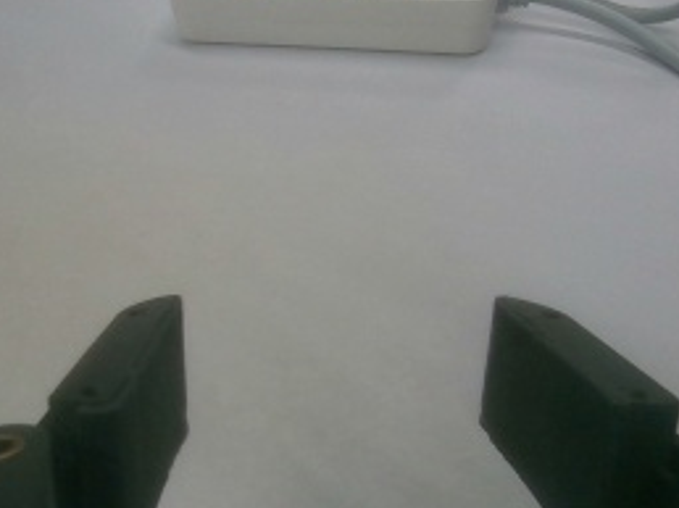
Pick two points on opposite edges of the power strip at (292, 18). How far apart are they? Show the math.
Actual size ≈ 16.1 cm
Opposite edges: (177, 18), (493, 18)
Size in pixels = 493 - 177 = 316 px
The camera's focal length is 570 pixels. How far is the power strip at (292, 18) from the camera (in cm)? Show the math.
Distance = focal length · actual size / size in pixels = 570 · 16.1 / 316 = 29.0 cm
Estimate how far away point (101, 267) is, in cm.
22.2
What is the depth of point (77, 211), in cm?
24.2
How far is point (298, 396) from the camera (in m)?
0.181
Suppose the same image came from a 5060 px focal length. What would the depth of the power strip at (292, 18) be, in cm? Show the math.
Distance = focal length · actual size / size in pixels = 5060 · 16.1 / 316 = 257.8 cm
